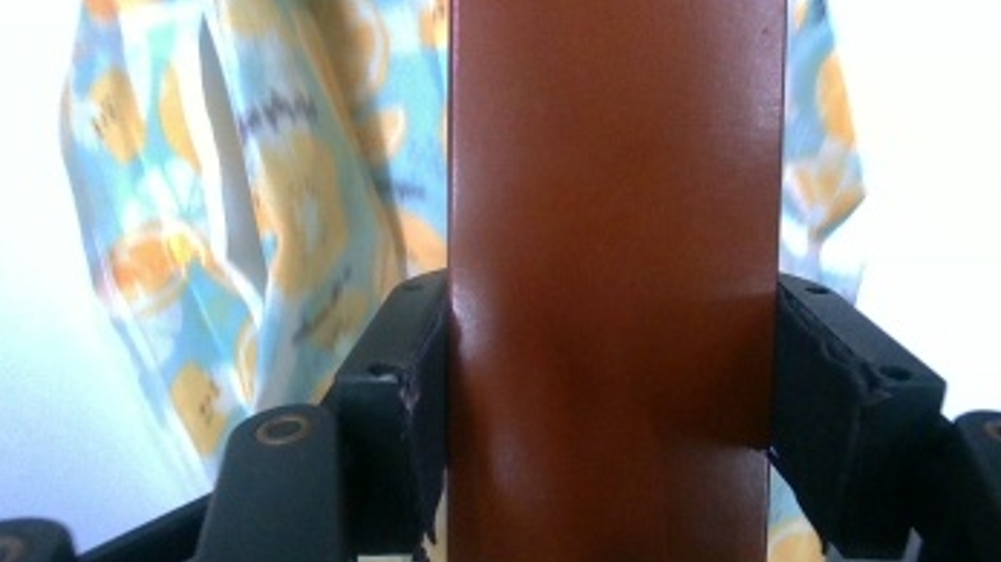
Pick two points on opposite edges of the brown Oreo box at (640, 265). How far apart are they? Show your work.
Real size ≈ 4.2 cm
Opposite edges: (452, 264), (775, 266)
Size in the image = sqrt((775 - 452)^2 + (266 - 264)^2) = 323 px
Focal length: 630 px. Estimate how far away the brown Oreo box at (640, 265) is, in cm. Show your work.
Distance = focal length * real size / size in the image = 630 * 4.2 / 323 = 8.2 cm
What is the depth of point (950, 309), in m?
0.308
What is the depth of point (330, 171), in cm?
17.5
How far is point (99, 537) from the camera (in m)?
0.215
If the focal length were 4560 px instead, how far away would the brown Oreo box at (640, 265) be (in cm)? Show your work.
Distance = focal length * real size / size in the image = 4560 * 4.2 / 323 = 59.3 cm
